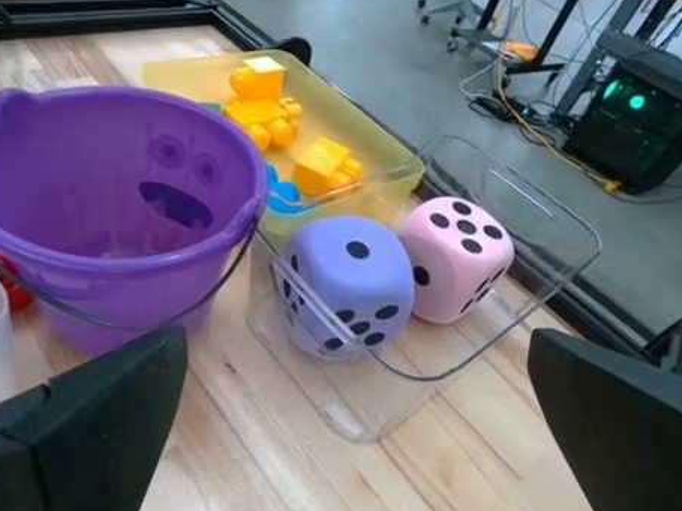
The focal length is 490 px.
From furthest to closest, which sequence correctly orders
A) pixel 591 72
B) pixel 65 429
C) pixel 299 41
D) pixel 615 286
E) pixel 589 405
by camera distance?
pixel 591 72
pixel 615 286
pixel 299 41
pixel 589 405
pixel 65 429

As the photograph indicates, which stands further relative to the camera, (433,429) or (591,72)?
(591,72)

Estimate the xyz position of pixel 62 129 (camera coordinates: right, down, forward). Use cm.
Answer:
(-18.1, -8.2, 30.7)

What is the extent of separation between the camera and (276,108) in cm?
55.0

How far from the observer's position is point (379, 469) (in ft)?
1.072

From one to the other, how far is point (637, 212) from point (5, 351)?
2.834 metres

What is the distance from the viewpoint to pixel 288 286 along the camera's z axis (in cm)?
31.2

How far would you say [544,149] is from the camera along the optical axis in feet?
9.074

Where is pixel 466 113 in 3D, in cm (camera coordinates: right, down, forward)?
(71.7, -81.6, 284.7)

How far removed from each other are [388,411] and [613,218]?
96.87 inches

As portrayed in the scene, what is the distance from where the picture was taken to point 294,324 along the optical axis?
1.128ft

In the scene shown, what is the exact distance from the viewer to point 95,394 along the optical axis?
0.069m

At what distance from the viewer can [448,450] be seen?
1.152 feet

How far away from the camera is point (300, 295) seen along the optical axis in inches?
11.36

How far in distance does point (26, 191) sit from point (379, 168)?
1.085ft

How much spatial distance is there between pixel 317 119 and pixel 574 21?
11.160 ft

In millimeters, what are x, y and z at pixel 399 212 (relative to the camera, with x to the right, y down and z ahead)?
(58, -43, 494)

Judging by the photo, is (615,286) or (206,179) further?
(615,286)

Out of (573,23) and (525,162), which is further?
(573,23)

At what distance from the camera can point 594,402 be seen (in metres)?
0.088

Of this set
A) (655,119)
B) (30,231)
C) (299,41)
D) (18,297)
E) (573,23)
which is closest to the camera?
(30,231)

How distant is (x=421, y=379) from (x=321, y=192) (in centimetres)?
27.7

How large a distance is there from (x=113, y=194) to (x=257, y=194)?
5.59 inches
